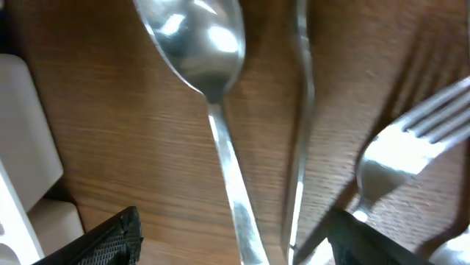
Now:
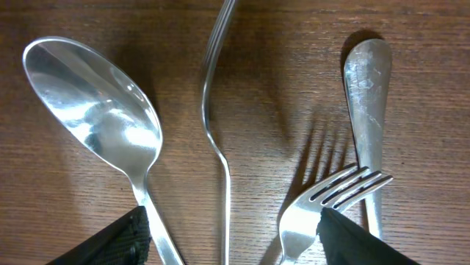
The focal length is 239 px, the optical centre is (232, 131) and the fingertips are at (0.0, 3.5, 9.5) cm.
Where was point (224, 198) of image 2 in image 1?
[302, 128]
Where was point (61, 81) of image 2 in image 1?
out of view
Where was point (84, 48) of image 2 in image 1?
out of view
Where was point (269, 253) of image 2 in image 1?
[342, 198]
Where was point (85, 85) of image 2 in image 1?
out of view
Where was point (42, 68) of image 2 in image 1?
out of view
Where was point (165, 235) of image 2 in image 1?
[235, 168]
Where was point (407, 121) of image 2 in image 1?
out of view
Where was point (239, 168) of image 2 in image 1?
[322, 95]
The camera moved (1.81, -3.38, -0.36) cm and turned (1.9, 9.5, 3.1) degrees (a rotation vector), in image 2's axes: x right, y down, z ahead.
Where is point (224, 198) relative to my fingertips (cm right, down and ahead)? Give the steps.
In image 1: (302, 128)
Lens distortion: small
With the camera's turn undone = (302, 128) rotated by (-1.9, -9.5, -3.1) degrees = (261, 133)
Parallax in y = 133 - 198 = -65 px
Pixels from centre = 133 - 131 = 2 px
Depth = (focal length * move down - pixels from centre * move ahead) / parallax = (239 * (-3.38) - 2 * (-0.36)) / (-65) = (-807.82 - (-0.72)) / (-65) = -807.1 / (-65) = 12.4 cm
Right of the camera = (x - centre x) * depth / focal length = (224 - 232) * 12.4 / 239 = -0.4 cm
Down from the camera = (y - centre y) * depth / focal length = (198 - 131) * 12.4 / 239 = 3.5 cm
Offset = (right, down, depth) - fingertips = (-0.4, 3.5, 12.4) - (0.0, 3.5, 9.5) = (-0.4, 0.0, 2.9) cm
Between the fingers? no
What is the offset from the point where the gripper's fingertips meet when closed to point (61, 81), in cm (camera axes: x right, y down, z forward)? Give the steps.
In image 1: out of view, so can't triangulate
Depth by eye ~ 9.6 cm
Right of the camera = (x - centre x) * depth / focal length = (61 - 232) * 9.6 / 239 = -6.9 cm
Down from the camera = (y - centre y) * depth / focal length = (81 - 131) * 9.6 / 239 = -2.0 cm
Offset = (right, down, depth) - fingertips = (-6.9, -2.0, 9.6) - (0.0, 3.5, 9.5) = (-6.9, -5.5, 0.1) cm
Between the fingers? no
